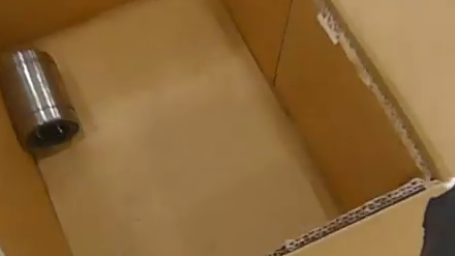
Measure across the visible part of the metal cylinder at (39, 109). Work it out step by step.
Real span ~ 8.8 cm
Endpoints: (15, 51), (57, 149)
Span in pixels = sqrt((57 - 15)**2 + (149 - 51)**2) = 107 px
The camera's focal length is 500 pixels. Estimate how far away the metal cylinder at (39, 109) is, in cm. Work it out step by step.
Distance = focal length * real span / span in pixels = 500 * 8.8 / 107 = 41.1 cm
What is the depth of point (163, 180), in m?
0.425
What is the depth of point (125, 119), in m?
0.442
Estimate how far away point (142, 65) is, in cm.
45.7
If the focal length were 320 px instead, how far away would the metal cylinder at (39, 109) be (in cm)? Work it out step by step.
Distance = focal length * real span / span in pixels = 320 * 8.8 / 107 = 26.3 cm
